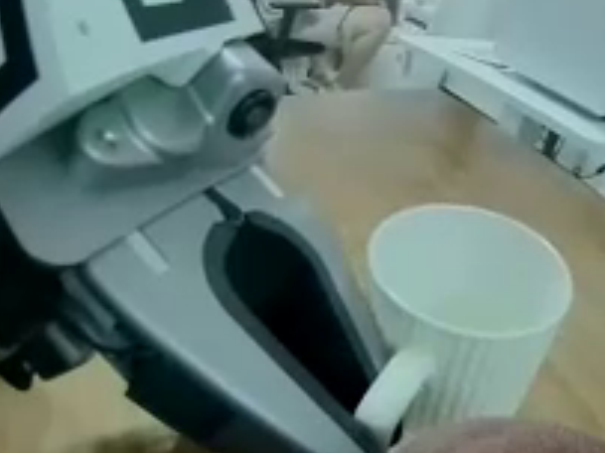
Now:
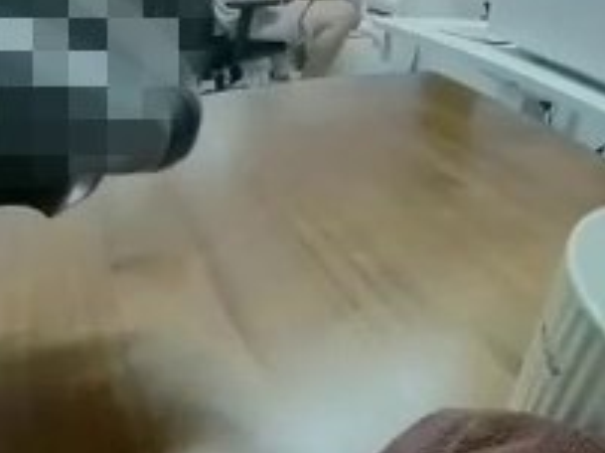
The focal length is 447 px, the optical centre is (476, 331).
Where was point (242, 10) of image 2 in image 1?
[285, 11]
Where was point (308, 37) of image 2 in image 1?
[345, 41]
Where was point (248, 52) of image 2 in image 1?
[288, 50]
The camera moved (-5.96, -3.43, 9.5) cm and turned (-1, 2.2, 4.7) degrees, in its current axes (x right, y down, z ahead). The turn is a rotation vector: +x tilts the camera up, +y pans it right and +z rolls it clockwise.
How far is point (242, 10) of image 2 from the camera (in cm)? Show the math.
In image 1: (285, 11)
Lens distortion: too large to triangulate
Estimated depth ≈ 158.4 cm
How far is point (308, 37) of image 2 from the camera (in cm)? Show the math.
In image 1: (345, 41)
Lens distortion: too large to triangulate
Estimated depth ≈ 180.4 cm
